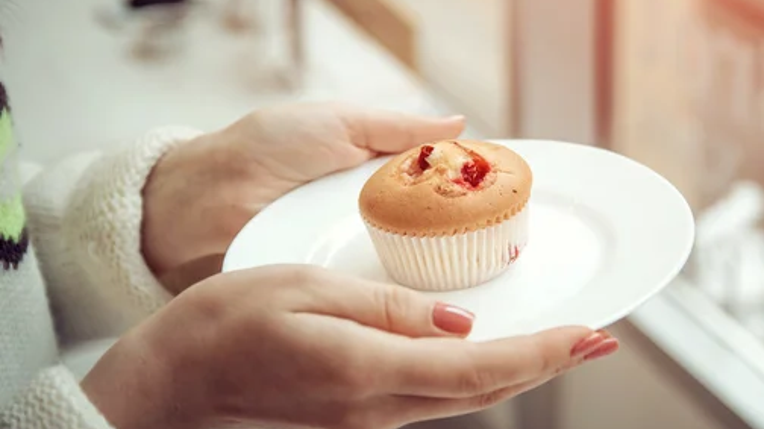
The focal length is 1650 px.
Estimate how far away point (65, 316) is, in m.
0.748
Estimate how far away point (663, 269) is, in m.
0.614
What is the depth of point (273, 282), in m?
0.599
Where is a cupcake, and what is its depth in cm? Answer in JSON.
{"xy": [447, 214], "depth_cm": 67.7}
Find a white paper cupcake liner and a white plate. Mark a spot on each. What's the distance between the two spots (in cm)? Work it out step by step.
White paper cupcake liner: pixel (452, 255), depth ≈ 66.8 cm
White plate: pixel (561, 259), depth ≈ 65.3 cm
Gap across the image ≈ 4.3 cm
Depth gap = 66.8 - 65.3 = 1.5 cm
Distance = √(gap across the image² + depth gap²) = √(4.3² + 1.5²) = 4.6 cm
